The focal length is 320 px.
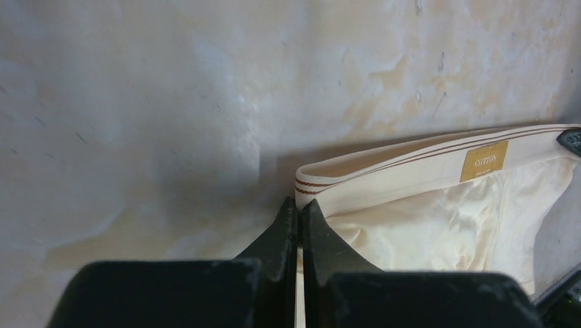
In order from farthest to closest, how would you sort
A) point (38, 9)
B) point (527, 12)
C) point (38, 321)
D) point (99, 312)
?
point (527, 12) → point (38, 321) → point (38, 9) → point (99, 312)

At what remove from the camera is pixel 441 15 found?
0.171 meters

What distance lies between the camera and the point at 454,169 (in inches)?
8.10

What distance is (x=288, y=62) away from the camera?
5.17 inches

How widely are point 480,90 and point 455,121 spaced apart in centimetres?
3.0

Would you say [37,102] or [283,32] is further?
[283,32]

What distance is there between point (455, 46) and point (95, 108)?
0.187 m

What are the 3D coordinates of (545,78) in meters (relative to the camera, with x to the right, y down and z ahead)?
(0.213, -0.071, 0.255)

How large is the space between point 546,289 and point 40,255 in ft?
1.876

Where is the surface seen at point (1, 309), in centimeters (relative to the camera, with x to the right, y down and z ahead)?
(-9.3, 4.7, 10.4)

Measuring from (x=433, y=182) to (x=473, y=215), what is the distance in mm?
71

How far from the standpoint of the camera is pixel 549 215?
35.0cm

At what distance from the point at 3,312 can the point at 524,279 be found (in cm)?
41.3

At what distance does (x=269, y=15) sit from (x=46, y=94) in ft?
0.257

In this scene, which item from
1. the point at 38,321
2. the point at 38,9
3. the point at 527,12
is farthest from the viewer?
the point at 527,12

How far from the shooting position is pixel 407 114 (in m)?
0.178

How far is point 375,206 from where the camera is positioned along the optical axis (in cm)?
17.7

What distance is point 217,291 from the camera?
1.33 inches

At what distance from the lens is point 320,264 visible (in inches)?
2.95

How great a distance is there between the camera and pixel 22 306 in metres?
0.107

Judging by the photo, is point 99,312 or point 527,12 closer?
point 99,312

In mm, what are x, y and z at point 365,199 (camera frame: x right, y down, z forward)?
(40, 19, 170)
